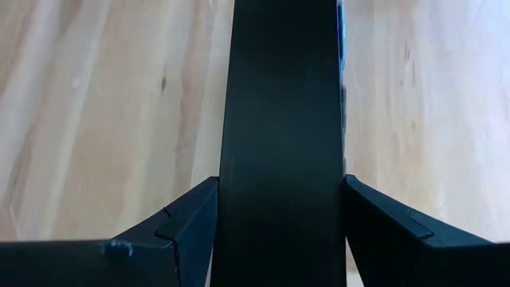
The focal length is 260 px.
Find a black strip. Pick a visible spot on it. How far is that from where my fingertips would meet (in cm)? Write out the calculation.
Where the fingertips would meet: pixel (281, 189), depth ≈ 10.9 cm
Black strip: pixel (280, 248), depth ≈ 8.5 cm
Ahead = object depth − fingertip depth = 8.5 − 10.9 = -2.4 cm
Right of the fingertips ≈ -0.2 cm
Down from the fingertips ≈ 1.5 cm
Straight-line distance = √(ahead² + right² + down²) = √((-2.4)² + (-0.2)² + 1.5²) = 2.8 cm
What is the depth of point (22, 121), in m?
0.17
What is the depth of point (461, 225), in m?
0.17
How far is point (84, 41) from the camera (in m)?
0.19
